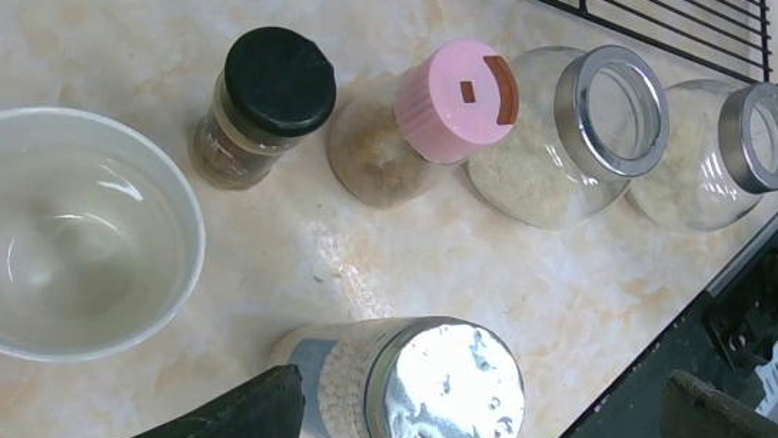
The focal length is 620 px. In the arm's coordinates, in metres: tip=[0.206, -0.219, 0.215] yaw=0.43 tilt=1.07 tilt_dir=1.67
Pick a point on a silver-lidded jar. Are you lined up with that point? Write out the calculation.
Silver-lidded jar: pixel (412, 384)
Going straight down, the gripper lands at: (387, 383)
Offset right in the picture ≈ 0.009 m
Offset up in the picture ≈ -0.001 m
Picture right, in the arm's axes = (cos(yaw), sin(yaw)) = (cos(0.43), sin(0.43)) = (0.909, 0.417)
Picture up, in the arm's axes = (-sin(yaw), cos(yaw)) = (-0.417, 0.909)
Move = offset right × picture right + offset up × picture up = 0.009 × (0.909, 0.417) + (-0.001) × (-0.417, 0.909) = (0.009, 0.003) m
New position = tip + move = (0.206, -0.219) + (0.009, 0.003) = (0.215, -0.216) m
Distance to move = √(0.009² + 0.003²) = 0.009 m
Lined up (within 0.02 m)? 0.009 < 0.02, so yes
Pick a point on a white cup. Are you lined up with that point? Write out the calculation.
White cup: pixel (49, 219)
Going straight down, the gripper lands at: (387, 383)
Offset right in the picture ≈ -0.104 m
Offset up in the picture ≈ 0.071 m
Picture right, in the arm's axes = (cos(yaw), sin(yaw)) = (cos(0.43), sin(0.43)) = (0.909, 0.417)
Picture up, in the arm's axes = (-sin(yaw), cos(yaw)) = (-0.417, 0.909)
Move = offset right × picture right + offset up × picture up = -0.104 × (0.909, 0.417) + 0.071 × (-0.417, 0.909) = (-0.124, 0.021) m
New position = tip + move = (0.206, -0.219) + (-0.124, 0.021) = (0.082, -0.198) m
Distance to move = √((-0.124)² + 0.021²) = 0.126 m
Lined up (within 0.02 m)? 0.126 ≥ 0.02, so no
